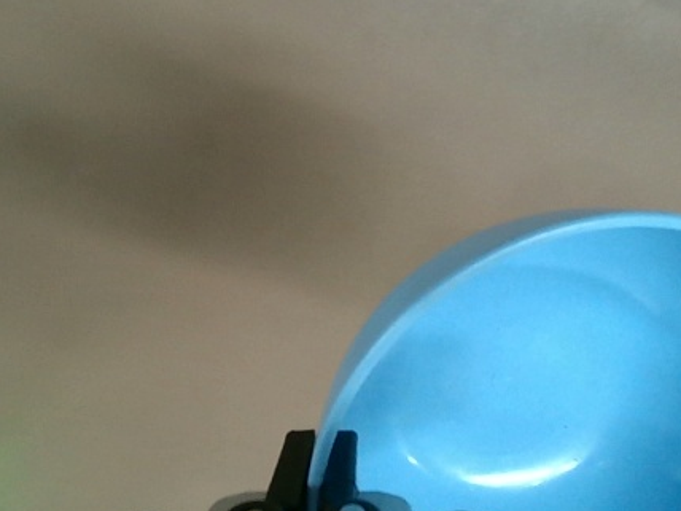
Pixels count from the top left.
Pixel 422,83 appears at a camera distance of 45 cm.
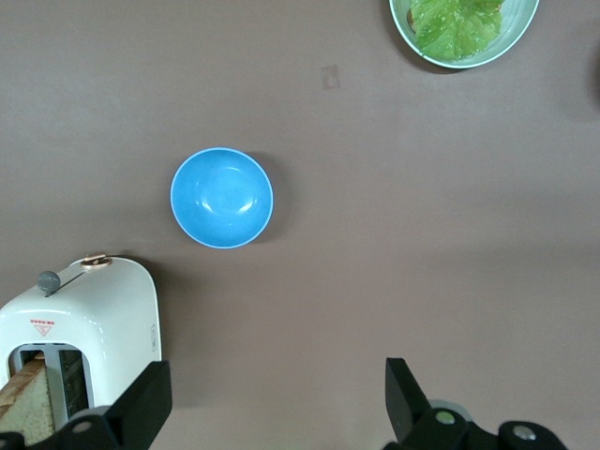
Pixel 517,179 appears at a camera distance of 54 cm.
